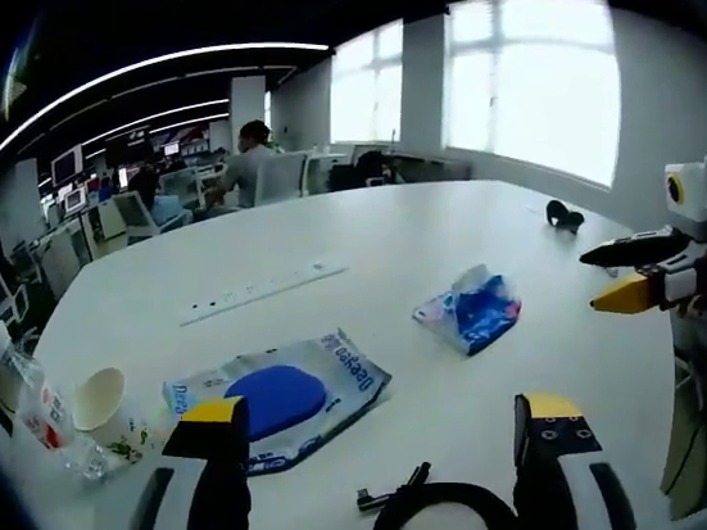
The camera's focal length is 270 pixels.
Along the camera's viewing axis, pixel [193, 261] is 54.1 centimeters out.
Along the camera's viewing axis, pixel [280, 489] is 15.4 centimeters out.
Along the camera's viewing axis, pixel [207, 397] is 22.1 centimeters out.
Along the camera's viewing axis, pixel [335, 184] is 269.3 centimeters out.
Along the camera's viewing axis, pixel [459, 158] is 240.3 centimeters out.
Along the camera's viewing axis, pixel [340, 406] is 22.3 centimeters out.
